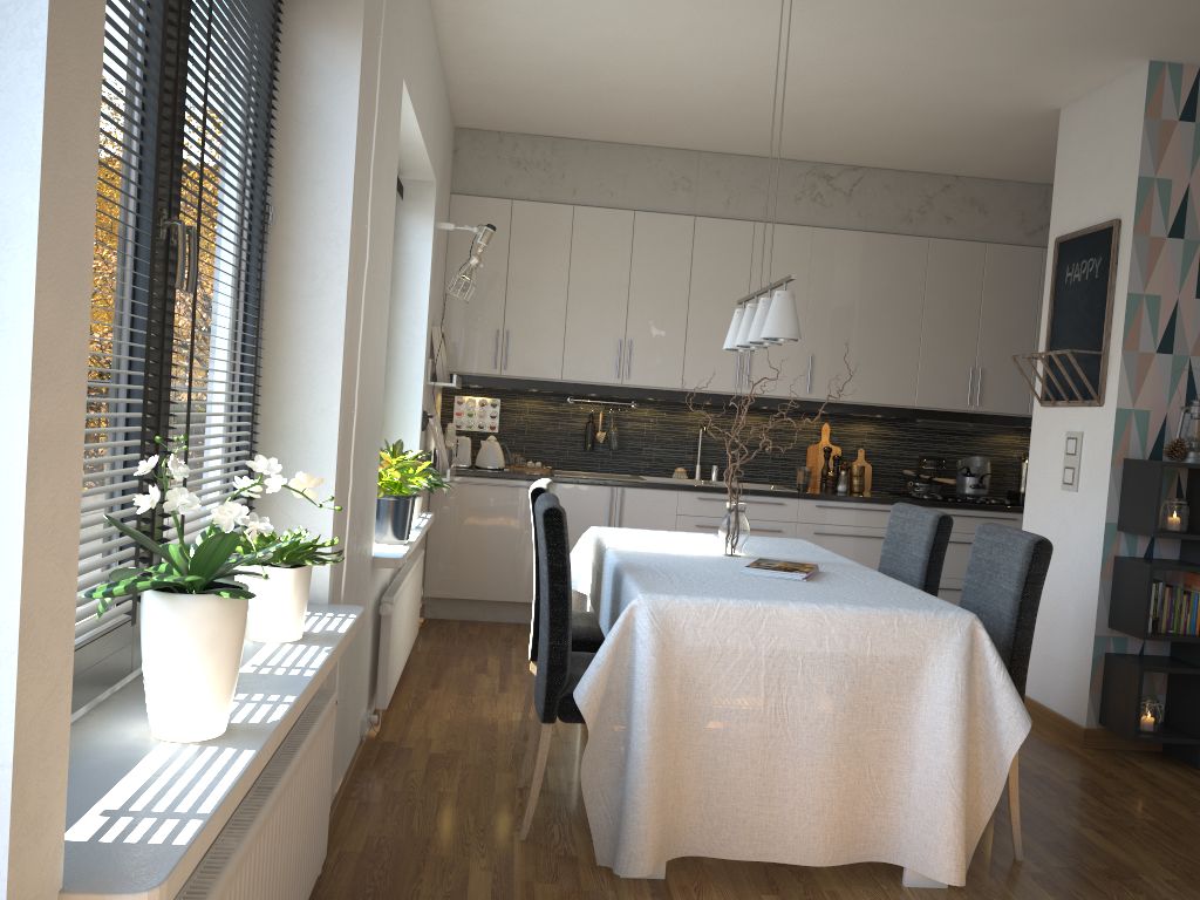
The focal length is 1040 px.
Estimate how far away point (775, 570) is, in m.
3.296
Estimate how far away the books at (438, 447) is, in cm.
539.4
